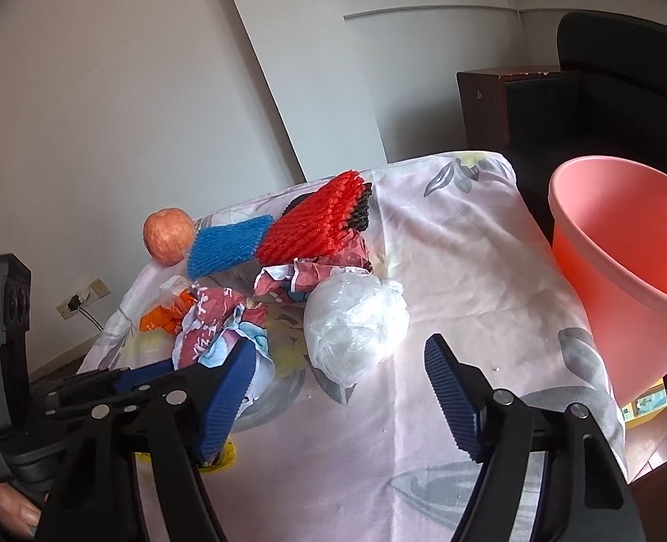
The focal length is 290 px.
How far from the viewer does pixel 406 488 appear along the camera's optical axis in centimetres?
11.0

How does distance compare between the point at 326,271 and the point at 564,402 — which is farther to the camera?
the point at 326,271

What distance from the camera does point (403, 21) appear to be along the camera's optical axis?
786 millimetres

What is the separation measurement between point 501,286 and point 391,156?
1.10 metres

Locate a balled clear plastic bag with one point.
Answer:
(355,325)

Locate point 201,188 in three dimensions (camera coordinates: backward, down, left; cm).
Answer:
(-92.0, -28.9, 46.8)

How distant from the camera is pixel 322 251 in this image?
181mm

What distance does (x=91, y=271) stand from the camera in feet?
3.13

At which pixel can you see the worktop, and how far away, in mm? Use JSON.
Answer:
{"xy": [456, 255], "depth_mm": 218}

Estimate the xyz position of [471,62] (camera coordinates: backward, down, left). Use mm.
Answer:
(-926, -925, -609)

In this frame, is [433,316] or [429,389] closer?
[429,389]

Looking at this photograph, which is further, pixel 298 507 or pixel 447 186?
pixel 447 186

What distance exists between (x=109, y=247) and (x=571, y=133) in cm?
170.3

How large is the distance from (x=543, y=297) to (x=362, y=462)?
15.0 cm

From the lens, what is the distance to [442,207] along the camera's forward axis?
0.887 feet

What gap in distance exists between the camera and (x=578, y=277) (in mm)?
146

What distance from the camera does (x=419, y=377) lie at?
15.7 cm

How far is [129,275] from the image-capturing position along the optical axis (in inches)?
40.17

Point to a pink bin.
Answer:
(630, 283)

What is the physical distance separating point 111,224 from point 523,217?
1247 mm
